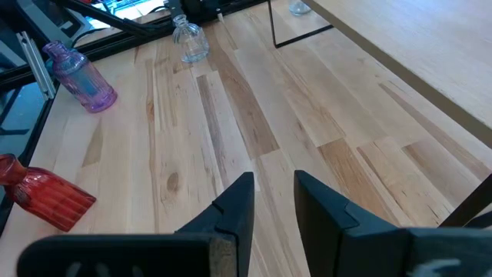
narrower than 2.7 centimetres, the lilac vase near (81,77)? Yes or no? -> no
What depth would a depth sensor at the camera report for the lilac vase near (81,77)? Give it in centimetres. Round it. -> 44 centimetres
